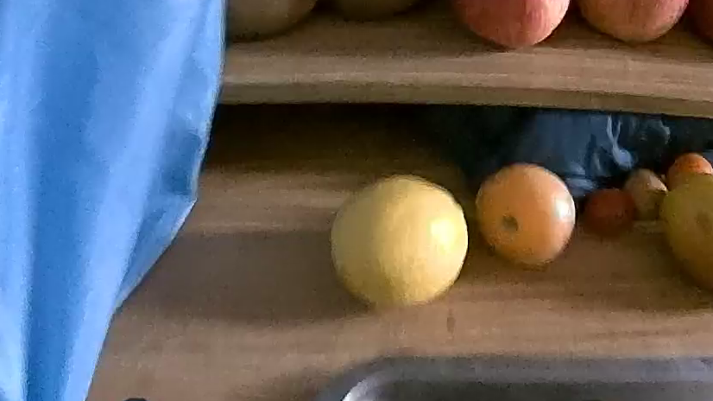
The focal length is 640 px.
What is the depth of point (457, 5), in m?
0.294
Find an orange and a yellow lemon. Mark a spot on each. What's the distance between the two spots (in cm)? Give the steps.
Orange: at (527, 213), depth: about 28.0 cm
Yellow lemon: at (398, 237), depth: about 26.1 cm
Gap in the image plane: about 6.0 cm
Depth gap = 28.0 - 26.1 = 1.9 cm
Total distance = sqrt(gap in the image plane^2 + depth gap^2) = sqrt(6.0^2 + 1.9^2) = 6.3 cm
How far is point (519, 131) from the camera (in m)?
0.312
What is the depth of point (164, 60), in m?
0.249
